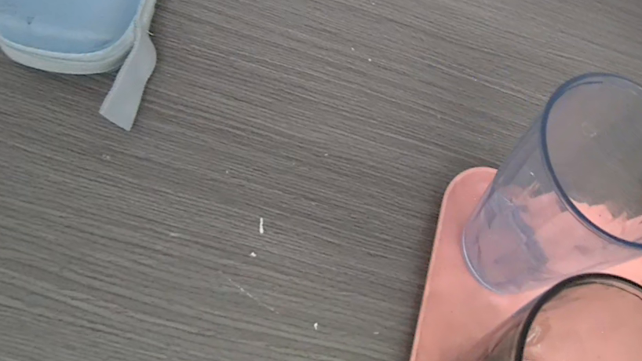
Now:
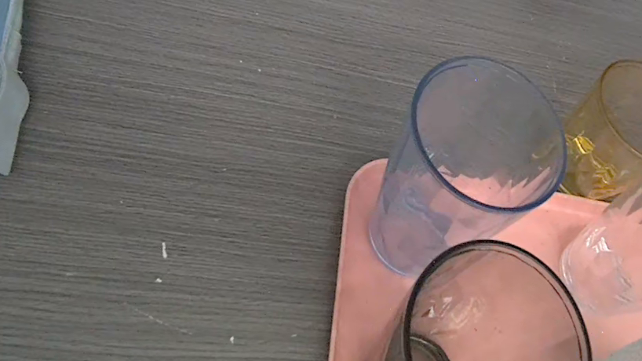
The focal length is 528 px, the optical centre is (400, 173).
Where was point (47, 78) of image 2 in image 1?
[173, 43]
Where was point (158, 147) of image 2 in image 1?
[266, 124]
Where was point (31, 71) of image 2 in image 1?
[159, 34]
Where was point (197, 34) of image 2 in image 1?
[314, 16]
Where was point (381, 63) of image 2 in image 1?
[491, 68]
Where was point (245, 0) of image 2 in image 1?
out of view
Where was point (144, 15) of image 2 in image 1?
out of view
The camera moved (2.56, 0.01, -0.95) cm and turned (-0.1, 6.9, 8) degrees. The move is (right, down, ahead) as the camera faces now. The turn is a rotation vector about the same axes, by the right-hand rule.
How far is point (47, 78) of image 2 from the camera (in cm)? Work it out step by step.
Match in image 1: (173, 43)
Lens distortion: small, but non-square pixels can throw off triangulation
Depth by eye ≈ 35.1 cm
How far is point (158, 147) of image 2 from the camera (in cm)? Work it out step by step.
Match in image 1: (266, 124)
Lens distortion: small
With the camera's turn undone = (266, 124) rotated by (0.1, -6.9, -8) degrees = (190, 146)
Parallax in x = 190 − 158 = 32 px
Pixels from centre = 190 − 400 = -210 px
Depth = (focal length × move right − pixels from centre × move ahead) ÷ parallax = (528 × 2.56 − (-210) × (-0.95)) ÷ 32 = (1351.68 − 199.5) ÷ 32 = 1152.18 ÷ 32 = 36.0 cm
